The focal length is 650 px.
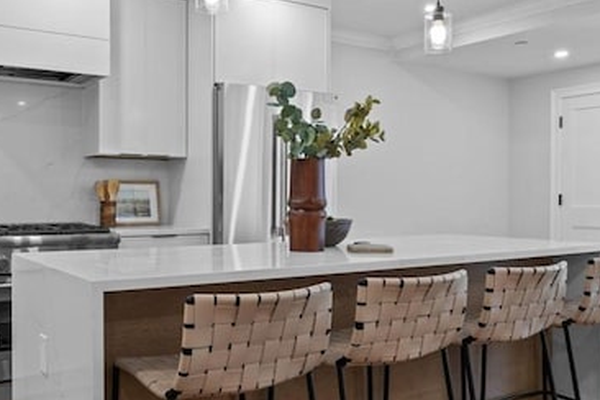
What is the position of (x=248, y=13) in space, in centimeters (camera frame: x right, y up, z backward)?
(-35, 125, -436)

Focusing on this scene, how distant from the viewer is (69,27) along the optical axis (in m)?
3.69

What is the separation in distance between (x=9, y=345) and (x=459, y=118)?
4678 millimetres

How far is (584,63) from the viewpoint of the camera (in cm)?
611

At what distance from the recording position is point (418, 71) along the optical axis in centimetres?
617

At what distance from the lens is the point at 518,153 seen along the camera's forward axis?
688cm

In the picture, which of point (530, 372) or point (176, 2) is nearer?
point (530, 372)

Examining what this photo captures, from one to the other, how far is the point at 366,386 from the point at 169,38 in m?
2.73

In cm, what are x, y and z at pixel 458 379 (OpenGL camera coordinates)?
(67, -77, -286)

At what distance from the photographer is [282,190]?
14.1 ft

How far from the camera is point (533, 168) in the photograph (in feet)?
22.1

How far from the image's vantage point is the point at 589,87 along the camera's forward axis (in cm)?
621

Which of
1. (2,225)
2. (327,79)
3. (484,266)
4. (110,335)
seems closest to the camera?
(110,335)

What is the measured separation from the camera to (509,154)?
6.95m

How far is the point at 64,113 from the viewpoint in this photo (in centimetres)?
417

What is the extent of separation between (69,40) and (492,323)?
2.78m

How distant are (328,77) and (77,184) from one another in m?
1.95

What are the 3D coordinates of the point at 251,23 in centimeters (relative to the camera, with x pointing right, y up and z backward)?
(-33, 119, -437)

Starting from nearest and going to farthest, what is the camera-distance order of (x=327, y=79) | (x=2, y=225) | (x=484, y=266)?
(x=484, y=266) < (x=2, y=225) < (x=327, y=79)

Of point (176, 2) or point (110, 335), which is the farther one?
point (176, 2)

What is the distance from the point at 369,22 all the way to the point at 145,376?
4.27 m

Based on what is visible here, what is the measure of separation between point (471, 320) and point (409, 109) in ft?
12.1
